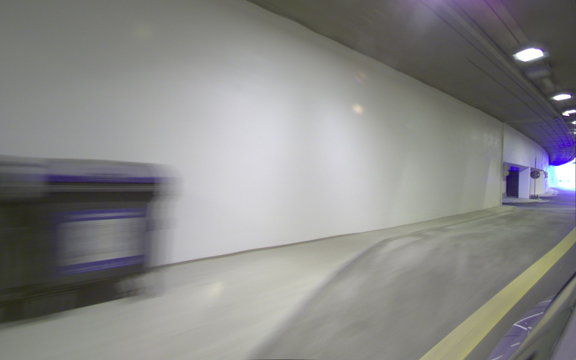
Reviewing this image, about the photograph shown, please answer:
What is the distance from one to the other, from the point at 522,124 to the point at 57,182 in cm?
2130

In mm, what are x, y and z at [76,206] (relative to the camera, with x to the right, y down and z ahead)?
(-1967, 272, 2828)

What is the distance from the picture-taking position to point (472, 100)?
11.8 meters

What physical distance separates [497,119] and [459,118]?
5.02 metres

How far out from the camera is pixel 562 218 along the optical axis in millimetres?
11411

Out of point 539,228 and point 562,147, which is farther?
point 562,147

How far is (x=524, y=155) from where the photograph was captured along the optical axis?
19.5 metres

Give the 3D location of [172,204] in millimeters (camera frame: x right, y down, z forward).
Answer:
(-1690, 410, 4492)

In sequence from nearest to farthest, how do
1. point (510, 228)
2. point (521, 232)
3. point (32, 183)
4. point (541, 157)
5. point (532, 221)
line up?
1. point (32, 183)
2. point (521, 232)
3. point (510, 228)
4. point (532, 221)
5. point (541, 157)

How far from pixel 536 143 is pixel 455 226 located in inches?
791

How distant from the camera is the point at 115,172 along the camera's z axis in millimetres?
3066

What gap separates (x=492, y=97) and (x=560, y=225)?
4831 mm

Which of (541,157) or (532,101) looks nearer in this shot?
(532,101)

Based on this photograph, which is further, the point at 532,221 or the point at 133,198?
the point at 532,221

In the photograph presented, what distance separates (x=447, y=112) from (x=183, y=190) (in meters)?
9.88

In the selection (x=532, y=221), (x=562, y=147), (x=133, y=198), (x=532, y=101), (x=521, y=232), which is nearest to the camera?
(x=133, y=198)

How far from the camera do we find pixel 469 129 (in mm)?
12183

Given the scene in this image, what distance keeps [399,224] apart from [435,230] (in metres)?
0.96

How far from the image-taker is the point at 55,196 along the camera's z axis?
2.72 metres

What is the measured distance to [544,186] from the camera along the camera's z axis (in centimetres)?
2928

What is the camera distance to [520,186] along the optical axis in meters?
23.5

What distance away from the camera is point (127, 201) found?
3.10 metres

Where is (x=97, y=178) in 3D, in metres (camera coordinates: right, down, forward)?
(-1.84, 0.02, 2.92)
